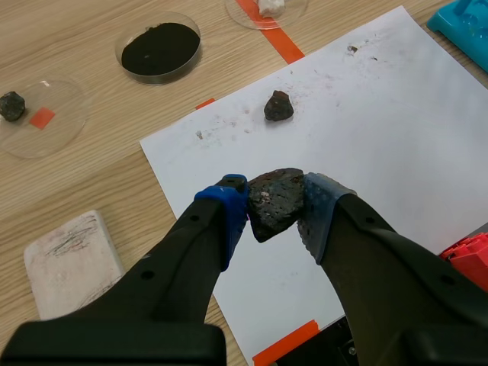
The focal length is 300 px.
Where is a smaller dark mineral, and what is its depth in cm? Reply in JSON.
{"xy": [278, 110], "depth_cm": 25.7}
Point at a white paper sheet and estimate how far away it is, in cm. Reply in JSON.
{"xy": [389, 121], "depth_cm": 26.1}
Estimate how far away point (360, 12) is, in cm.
31.2
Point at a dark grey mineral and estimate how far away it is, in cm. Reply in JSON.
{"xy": [275, 202], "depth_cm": 13.4}
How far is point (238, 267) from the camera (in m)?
0.224
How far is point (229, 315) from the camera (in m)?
0.211
